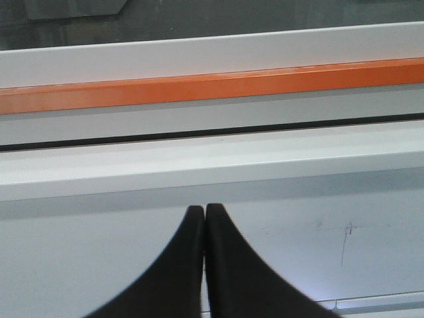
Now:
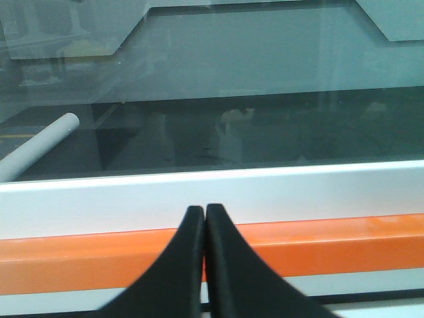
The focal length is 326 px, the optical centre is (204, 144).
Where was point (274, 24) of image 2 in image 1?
out of view
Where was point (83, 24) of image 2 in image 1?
out of view
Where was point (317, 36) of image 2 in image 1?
out of view
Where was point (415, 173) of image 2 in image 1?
[334, 31]
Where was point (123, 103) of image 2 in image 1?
hidden
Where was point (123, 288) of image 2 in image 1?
[153, 104]
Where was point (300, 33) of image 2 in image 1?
out of view
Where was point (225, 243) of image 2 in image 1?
on the gripper
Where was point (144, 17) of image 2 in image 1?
out of view
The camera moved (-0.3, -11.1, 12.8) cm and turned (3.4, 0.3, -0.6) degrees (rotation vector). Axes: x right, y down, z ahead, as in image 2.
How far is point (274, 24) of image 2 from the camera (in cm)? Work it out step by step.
Match in image 1: out of view, so can't triangulate
Depth by eye ≈ 85.2 cm
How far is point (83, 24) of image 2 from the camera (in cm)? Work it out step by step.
Match in image 1: out of view, so can't triangulate
Depth by eye ≈ 81.4 cm
